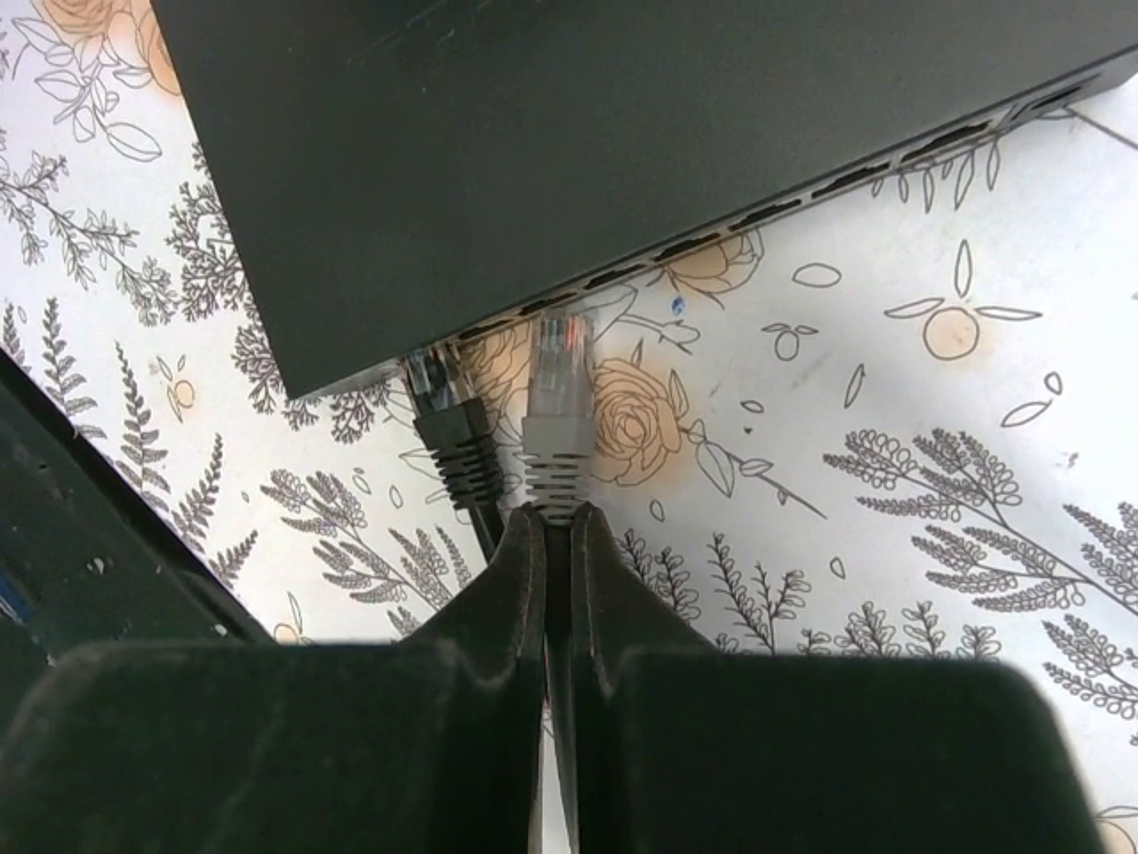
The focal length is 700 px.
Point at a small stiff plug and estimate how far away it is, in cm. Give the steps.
Position in the image: (559, 435)
Edges: (523, 418), (593, 418)
Size in the image = 593 - 523 = 70 px
True size: about 1.4 cm
Depth = focal length * true size / size in the image = 700 * 1.4 / 70 = 14.0 cm
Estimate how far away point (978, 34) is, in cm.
9.5
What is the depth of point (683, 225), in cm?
11.5
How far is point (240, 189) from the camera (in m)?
0.142
